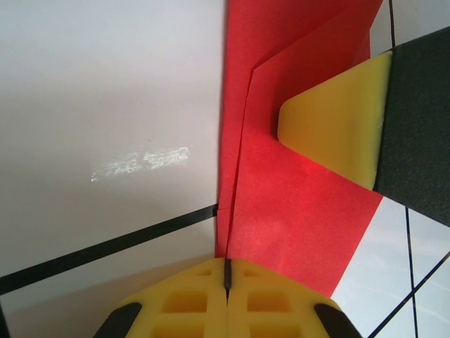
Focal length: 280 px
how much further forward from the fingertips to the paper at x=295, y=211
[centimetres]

2.7 cm

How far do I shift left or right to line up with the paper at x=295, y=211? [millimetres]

right 28 mm

